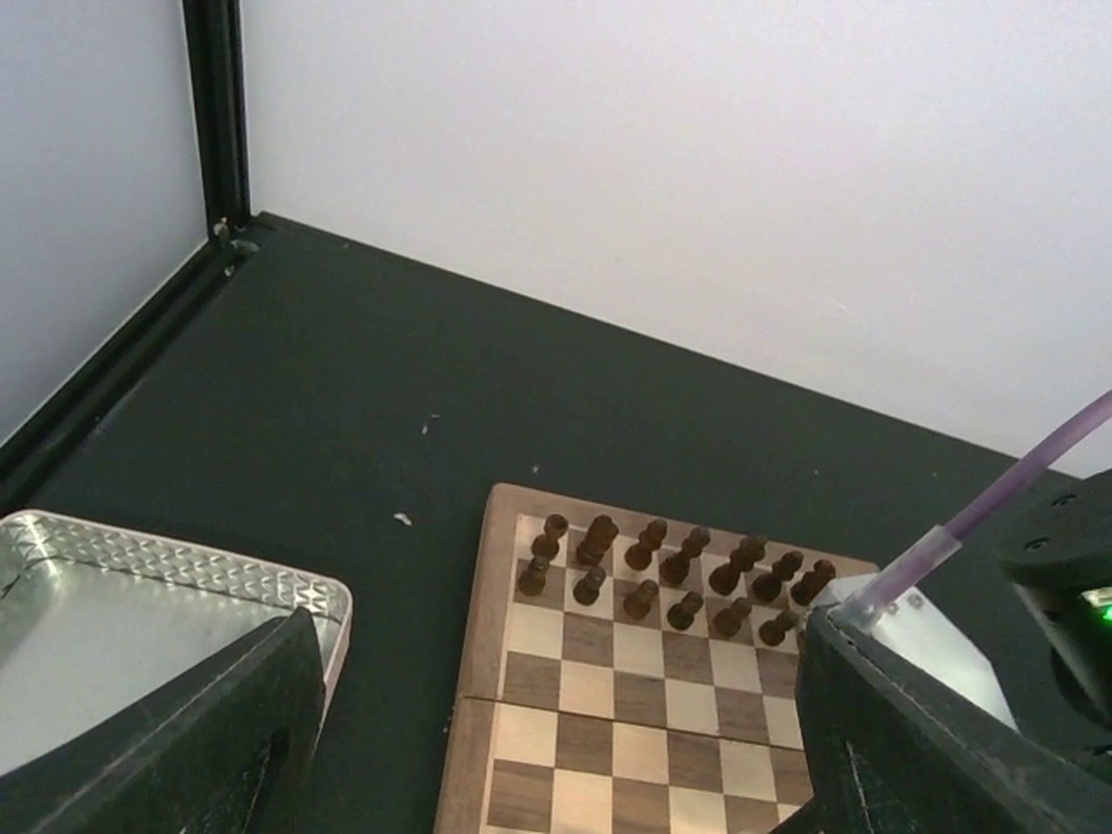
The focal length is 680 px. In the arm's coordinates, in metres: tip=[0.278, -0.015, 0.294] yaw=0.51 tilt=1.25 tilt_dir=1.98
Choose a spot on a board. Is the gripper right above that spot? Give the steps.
Board: at (603, 721)
Where the gripper would land: below the image
Error right in the image ≈ 0.098 m
Error up in the image ≈ 0.099 m
Image right, in the arm's axes = (cos(yaw), sin(yaw)) = (cos(0.51), sin(0.51)) = (0.873, 0.488)
Image up, in the arm's axes = (-sin(yaw), cos(yaw)) = (-0.488, 0.873)
Move = error right · image right + error up · image up = 0.098 · (0.873, 0.488) + 0.099 · (-0.488, 0.873) = (0.037, 0.134) m
New position = tip + move = (0.278, -0.015) + (0.037, 0.134) = (0.315, 0.119) m
Distance to move = √(0.037² + 0.134²) = 0.139 m
Lined up (within 0.02 m)? 0.139 ≥ 0.02, so no
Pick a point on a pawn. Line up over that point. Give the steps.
Pawn: at (638, 600)
Where the gripper would land: below the image
Error right in the image ≈ 0.116 m
Error up in the image ≈ 0.165 m
Image right, in the arm's axes = (cos(yaw), sin(yaw)) = (cos(0.51), sin(0.51)) = (0.873, 0.488)
Image up, in the arm's axes = (-sin(yaw), cos(yaw)) = (-0.488, 0.873)
Move = error right · image right + error up · image up = 0.116 · (0.873, 0.488) + 0.165 · (-0.488, 0.873) = (0.021, 0.201) m
New position = tip + move = (0.278, -0.015) + (0.021, 0.201) = (0.299, 0.186) m
Distance to move = √(0.021² + 0.201²) = 0.202 m
Already lined up (within 0.02 m)? 0.202 ≥ 0.02, so no
